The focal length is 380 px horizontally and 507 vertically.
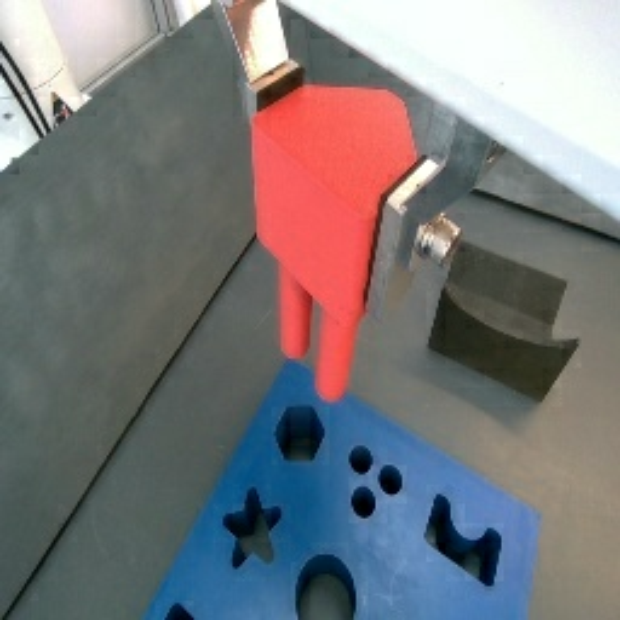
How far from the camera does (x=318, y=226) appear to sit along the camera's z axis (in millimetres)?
127

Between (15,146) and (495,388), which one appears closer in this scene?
(495,388)

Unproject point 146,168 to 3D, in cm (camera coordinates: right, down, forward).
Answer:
(-17.8, -12.3, 43.0)

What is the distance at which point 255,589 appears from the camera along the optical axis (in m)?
0.27

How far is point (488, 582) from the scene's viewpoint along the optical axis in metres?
0.28

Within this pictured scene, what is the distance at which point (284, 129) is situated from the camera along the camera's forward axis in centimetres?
12.9

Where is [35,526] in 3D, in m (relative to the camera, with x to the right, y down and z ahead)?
(-0.235, 0.141, 0.330)

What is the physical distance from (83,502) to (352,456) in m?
0.26

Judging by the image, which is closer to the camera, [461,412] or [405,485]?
[405,485]

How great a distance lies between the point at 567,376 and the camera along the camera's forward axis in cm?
39.7

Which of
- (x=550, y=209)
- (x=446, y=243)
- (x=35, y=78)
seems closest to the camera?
(x=446, y=243)

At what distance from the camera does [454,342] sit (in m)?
0.40

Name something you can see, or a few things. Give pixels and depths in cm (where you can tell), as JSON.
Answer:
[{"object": "dark fixture", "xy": [502, 318]}, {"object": "blue board", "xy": [400, 584], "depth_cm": 26.8}]

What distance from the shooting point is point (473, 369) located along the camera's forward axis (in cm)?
40.7

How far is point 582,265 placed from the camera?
1.548 feet

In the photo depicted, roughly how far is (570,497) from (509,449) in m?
0.06

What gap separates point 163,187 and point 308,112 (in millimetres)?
352
